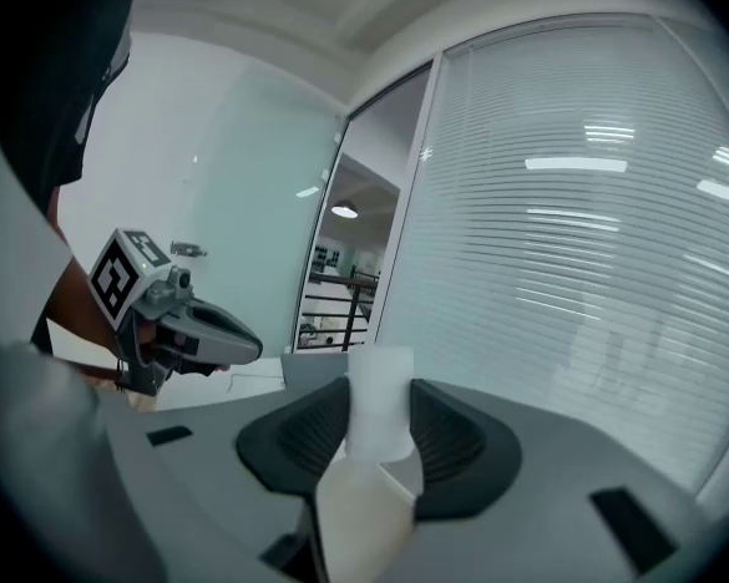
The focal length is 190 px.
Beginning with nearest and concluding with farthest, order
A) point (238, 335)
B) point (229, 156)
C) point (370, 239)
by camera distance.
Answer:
point (238, 335) < point (229, 156) < point (370, 239)

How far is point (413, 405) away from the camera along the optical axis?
0.329 feet

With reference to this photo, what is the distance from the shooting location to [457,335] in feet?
1.426

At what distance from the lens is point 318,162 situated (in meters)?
1.220

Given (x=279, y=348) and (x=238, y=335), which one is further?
(x=279, y=348)

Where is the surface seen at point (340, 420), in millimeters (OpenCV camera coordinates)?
(-15, 77, 100)

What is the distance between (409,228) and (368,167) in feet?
5.577

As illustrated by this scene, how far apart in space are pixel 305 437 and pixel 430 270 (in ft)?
1.699

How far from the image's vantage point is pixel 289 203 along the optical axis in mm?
1188

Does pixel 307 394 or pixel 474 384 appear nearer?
pixel 307 394

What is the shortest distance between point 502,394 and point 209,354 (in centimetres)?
51.2

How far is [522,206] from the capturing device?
0.331m

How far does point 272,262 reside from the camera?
1.212 m

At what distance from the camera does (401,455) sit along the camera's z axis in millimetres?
97

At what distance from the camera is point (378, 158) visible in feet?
6.221

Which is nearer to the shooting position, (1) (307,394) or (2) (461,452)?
(2) (461,452)

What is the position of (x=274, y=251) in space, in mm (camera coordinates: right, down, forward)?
(-611, -273, 1206)

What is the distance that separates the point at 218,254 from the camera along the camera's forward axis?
0.990 meters

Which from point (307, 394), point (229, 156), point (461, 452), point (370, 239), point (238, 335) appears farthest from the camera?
point (370, 239)

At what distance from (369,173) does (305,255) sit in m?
1.358

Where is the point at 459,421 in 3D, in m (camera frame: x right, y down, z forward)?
(0.040, 0.057, 0.066)

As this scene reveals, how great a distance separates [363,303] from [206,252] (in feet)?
5.761

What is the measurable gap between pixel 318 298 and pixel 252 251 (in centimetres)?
92.2
